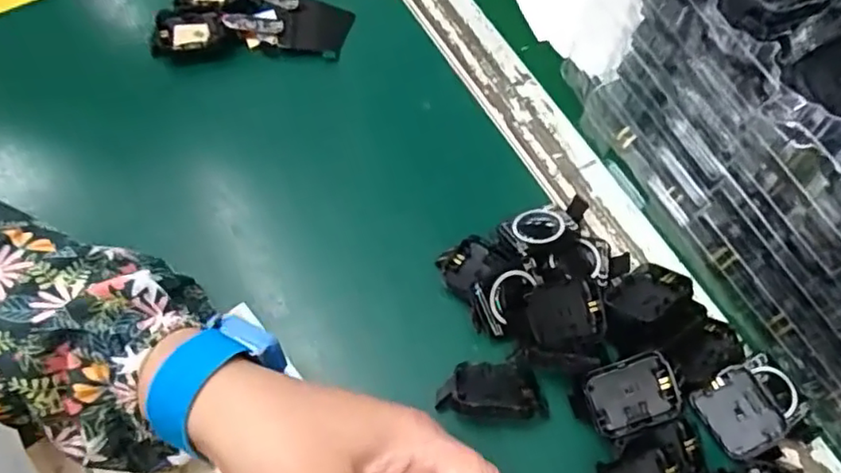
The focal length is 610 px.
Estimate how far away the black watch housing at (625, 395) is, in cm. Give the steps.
Edge pixels: (585, 412), (676, 379)
Physical size ≈ 4.6 cm
Size in pixels = sqrt((676 - 585)^2 + (412 - 379)^2) = 97 px
Distance = focal length * physical size / size in pixels = 610 * 4.6 / 97 = 28.9 cm
